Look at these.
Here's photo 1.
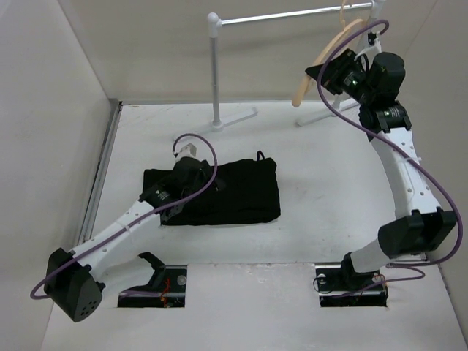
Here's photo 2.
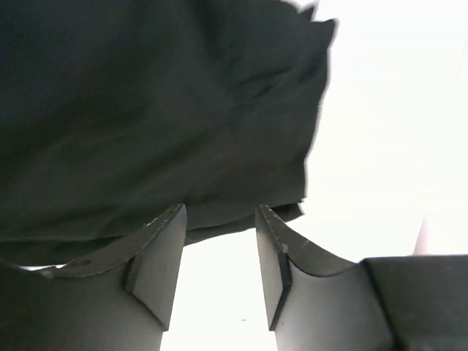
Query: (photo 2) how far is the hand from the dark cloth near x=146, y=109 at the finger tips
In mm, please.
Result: 104 millimetres
